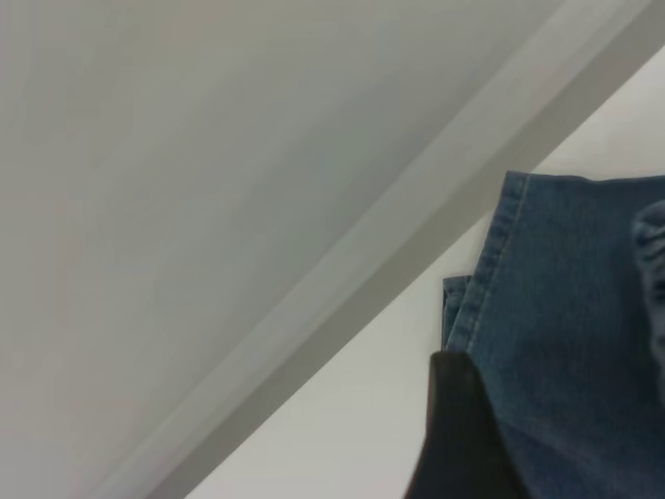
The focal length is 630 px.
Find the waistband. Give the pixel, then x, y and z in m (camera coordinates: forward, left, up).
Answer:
(489, 260), at (0.529, -0.125, -0.004)

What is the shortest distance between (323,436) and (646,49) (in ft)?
1.39

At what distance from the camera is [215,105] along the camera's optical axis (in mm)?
534

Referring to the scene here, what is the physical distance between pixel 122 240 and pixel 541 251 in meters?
0.35

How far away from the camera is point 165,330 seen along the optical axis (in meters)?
0.58

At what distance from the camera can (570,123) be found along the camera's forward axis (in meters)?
0.54

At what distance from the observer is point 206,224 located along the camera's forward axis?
559 mm

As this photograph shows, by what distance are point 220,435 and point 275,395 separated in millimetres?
66

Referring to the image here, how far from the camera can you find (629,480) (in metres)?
0.45

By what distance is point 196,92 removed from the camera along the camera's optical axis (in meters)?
0.53

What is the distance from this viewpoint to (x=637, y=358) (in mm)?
467

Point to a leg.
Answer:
(560, 313)

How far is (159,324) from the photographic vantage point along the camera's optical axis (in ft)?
1.89

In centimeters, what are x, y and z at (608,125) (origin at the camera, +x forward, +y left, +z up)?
(51.9, -21.7, 10.6)

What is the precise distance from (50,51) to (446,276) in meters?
0.37

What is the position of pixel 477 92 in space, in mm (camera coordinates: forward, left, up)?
(545, -118, 140)
